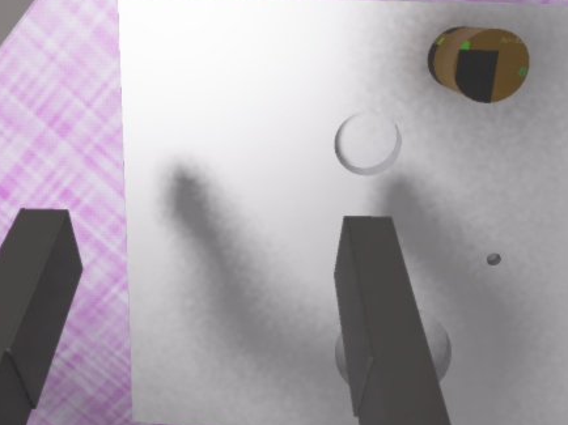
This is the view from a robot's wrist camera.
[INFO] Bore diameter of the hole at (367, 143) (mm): 23
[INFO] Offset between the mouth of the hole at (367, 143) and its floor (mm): 10
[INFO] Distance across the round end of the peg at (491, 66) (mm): 20
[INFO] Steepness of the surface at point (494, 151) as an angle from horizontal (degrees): 0
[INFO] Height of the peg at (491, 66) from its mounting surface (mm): 32
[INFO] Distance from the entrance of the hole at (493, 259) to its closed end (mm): 4
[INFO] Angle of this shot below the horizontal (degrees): 70
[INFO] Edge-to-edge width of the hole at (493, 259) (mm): 5
